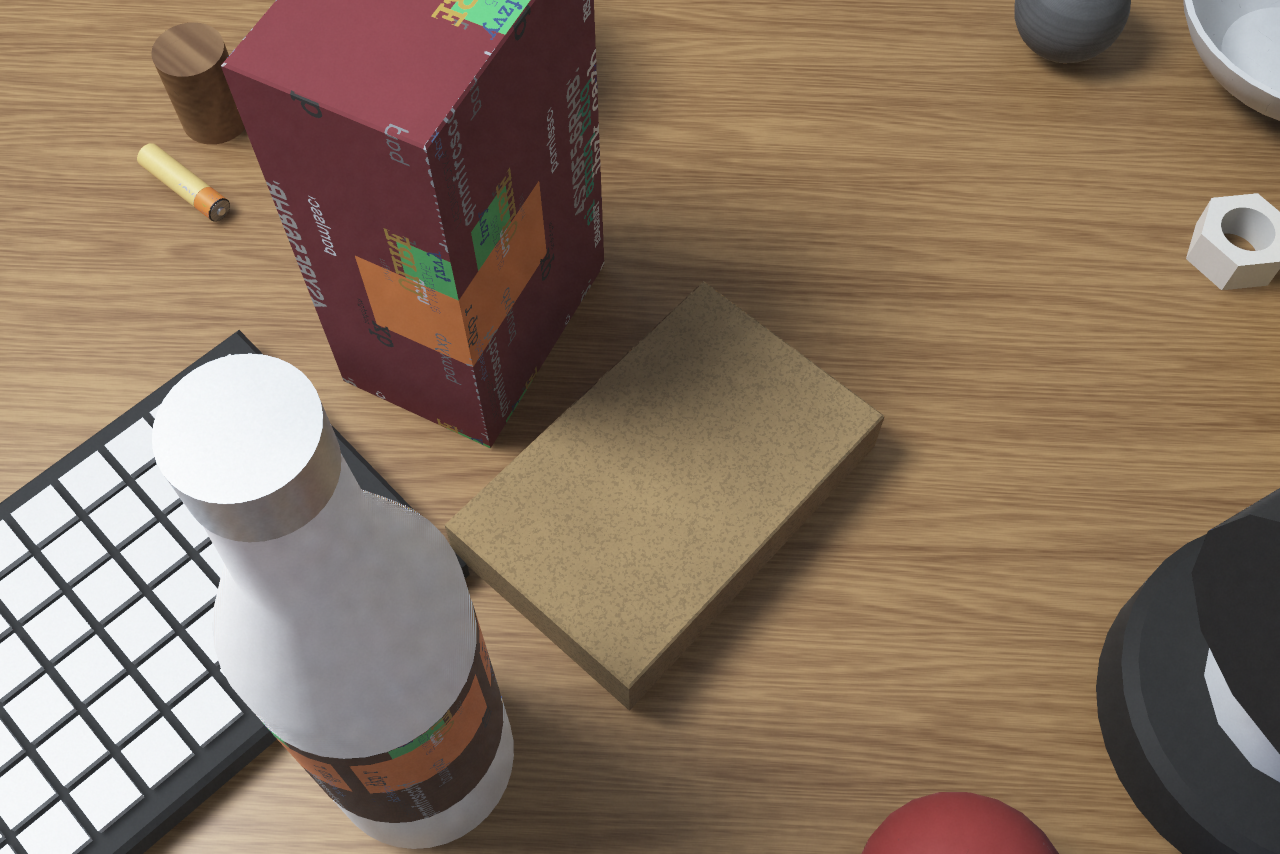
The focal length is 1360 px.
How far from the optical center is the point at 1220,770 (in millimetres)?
408

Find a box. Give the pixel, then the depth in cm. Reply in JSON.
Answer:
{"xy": [664, 490], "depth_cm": 46.1}

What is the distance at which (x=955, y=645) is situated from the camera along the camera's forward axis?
46.3 cm

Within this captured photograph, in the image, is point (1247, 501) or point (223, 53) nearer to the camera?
point (1247, 501)

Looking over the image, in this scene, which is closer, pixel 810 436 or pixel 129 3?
pixel 810 436

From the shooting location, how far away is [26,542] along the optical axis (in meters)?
0.465

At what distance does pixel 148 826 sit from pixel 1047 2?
45.2 cm

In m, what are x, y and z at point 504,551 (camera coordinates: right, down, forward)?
(-0.045, 0.041, 0.451)

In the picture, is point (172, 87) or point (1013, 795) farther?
point (172, 87)

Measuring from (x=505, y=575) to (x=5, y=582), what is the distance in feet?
0.552

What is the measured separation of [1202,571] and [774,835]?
15.9 centimetres

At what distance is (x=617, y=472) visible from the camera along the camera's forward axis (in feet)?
1.523

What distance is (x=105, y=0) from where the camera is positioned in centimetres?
60.0

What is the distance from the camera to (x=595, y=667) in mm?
443

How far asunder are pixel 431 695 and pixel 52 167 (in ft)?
1.148

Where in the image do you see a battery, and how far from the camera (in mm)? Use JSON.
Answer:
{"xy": [183, 182], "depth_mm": 541}

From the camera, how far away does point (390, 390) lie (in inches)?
19.51

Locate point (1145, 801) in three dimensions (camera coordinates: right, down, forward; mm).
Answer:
(158, 117, 426)

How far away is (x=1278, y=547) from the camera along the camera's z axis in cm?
32.5
